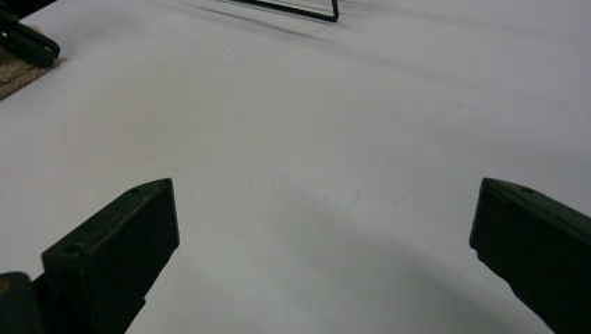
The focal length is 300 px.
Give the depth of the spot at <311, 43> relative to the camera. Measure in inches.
9.7
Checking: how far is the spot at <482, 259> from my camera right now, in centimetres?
8.7
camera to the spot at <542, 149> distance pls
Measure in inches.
5.8
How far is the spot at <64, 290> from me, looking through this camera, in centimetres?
5.8
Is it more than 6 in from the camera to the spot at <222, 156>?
Yes.
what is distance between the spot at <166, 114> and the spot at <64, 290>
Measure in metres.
0.197
